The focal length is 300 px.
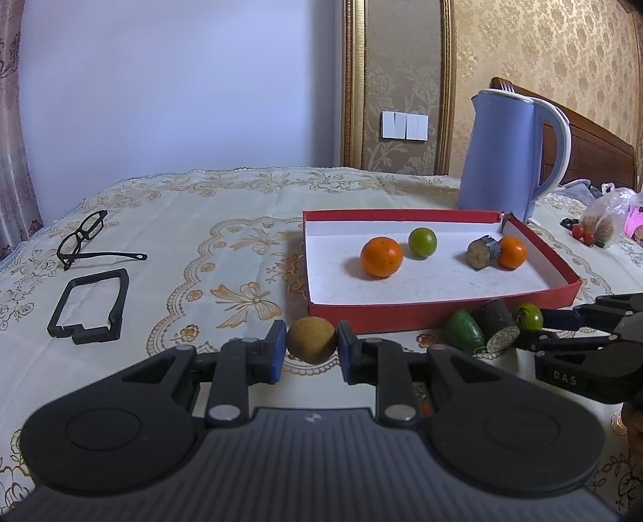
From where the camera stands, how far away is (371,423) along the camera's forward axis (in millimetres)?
57

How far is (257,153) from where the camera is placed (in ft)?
3.109

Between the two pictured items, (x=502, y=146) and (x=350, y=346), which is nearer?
(x=350, y=346)

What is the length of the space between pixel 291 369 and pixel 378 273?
136 mm

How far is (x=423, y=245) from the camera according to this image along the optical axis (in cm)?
32.9

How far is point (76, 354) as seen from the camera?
7.71 inches

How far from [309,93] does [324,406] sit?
3.082 feet

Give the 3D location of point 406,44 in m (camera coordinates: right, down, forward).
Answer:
(0.299, -0.679, 0.761)

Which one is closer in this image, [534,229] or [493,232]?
[493,232]

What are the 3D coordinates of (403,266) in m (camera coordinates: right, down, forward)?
(0.101, 0.013, 0.327)

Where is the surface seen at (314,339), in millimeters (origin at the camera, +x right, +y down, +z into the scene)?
(0, 37, 128)

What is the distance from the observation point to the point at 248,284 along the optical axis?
29.9 cm

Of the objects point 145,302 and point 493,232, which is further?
point 493,232

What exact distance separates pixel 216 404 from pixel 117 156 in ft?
3.555

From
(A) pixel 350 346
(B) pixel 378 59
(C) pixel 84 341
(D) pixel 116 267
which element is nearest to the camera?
(A) pixel 350 346

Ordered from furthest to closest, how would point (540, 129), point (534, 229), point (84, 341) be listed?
point (534, 229)
point (540, 129)
point (84, 341)

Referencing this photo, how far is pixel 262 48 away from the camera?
78.2 cm

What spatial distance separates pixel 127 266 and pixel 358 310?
286 mm

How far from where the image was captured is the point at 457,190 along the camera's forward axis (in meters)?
0.597

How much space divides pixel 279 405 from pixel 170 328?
4.93 inches

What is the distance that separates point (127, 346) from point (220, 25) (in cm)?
96.0

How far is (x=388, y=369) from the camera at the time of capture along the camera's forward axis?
0.266 ft

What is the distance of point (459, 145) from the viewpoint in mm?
993
